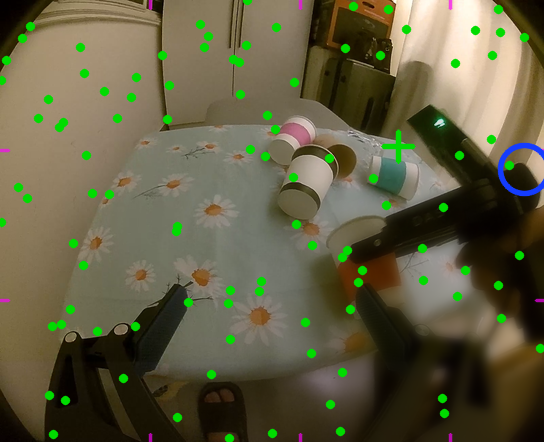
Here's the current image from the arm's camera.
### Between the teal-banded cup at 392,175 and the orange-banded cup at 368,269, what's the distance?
about 233 mm

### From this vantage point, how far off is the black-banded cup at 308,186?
about 250 mm

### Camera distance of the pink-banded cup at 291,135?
about 340 mm

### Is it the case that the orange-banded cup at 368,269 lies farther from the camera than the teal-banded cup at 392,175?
nope

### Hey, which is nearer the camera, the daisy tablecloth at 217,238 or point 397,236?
point 397,236

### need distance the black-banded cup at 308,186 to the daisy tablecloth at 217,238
about 127 mm

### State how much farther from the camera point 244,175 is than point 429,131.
about 227 mm

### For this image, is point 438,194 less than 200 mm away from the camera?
nope

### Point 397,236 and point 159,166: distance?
about 389 mm

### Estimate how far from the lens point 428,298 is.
about 215 mm

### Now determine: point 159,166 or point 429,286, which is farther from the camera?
point 159,166

